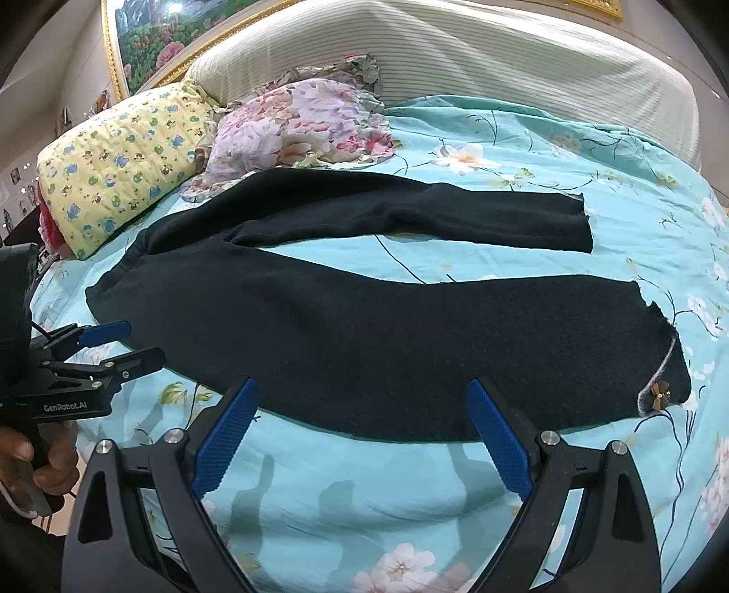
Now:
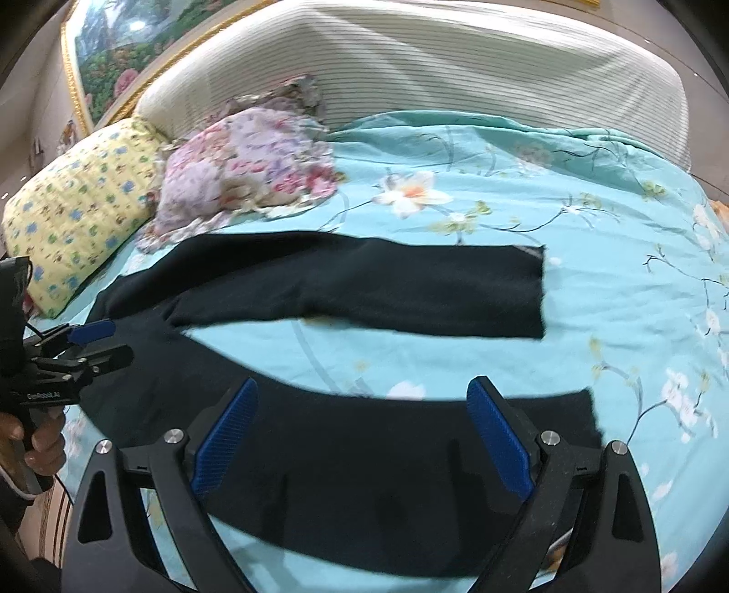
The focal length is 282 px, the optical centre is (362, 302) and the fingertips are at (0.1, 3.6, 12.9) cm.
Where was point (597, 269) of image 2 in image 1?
[623, 219]
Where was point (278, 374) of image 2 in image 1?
[365, 274]
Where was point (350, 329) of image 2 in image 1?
[431, 241]
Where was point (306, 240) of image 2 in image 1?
[378, 181]
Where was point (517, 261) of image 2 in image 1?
[563, 201]
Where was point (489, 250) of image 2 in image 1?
[539, 195]
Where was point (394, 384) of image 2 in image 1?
[481, 276]
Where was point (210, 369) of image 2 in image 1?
[288, 272]
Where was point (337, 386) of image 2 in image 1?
[428, 279]
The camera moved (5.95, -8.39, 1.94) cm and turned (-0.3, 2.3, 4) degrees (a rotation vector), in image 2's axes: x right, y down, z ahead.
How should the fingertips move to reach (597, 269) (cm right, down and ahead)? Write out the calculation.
Match in image 1: (623, 219)
Lens distortion: too large to triangulate
Estimated depth ≈ 19.6 cm
Right of the camera ≈ 22.2 cm
Down from the camera ≈ -3.1 cm
Offset = (right, down, depth) - fingertips = (22.2, -3.1, 19.6) - (0.1, 3.6, 12.9) = (22.1, -6.7, 6.7) cm
Between the fingers? no
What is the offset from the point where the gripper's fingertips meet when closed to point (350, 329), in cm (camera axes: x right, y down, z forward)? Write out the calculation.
Match in image 1: (431, 241)
Lens distortion: small
Corrected for the turn = (431, 241) rotated by (0.3, -2.3, -4) degrees = (415, 236)
Disparity in y = 236 - 329 = -93 px
Pixels from centre = 236 - 302 = -66 px
Depth = (focal length × move down - pixels from centre × move ahead) / disparity = (282 × (-8.39) - (-66) × 1.94) / (-93) = (-2365.98 - (-128.04)) / (-93) = -2237.94 / (-93) = 24.1 cm
Right of the camera = (x - centre x) × depth / focal length = (350 - 362) × 24.1 / 282 = -1.0 cm
Down from the camera = (y - centre y) × depth / focal length = (329 - 302) × 24.1 / 282 = 2.3 cm
Offset = (right, down, depth) - fingertips = (-1.0, 2.3, 24.1) - (0.1, 3.6, 12.9) = (-1.1, -1.3, 11.2) cm
Between the fingers? no
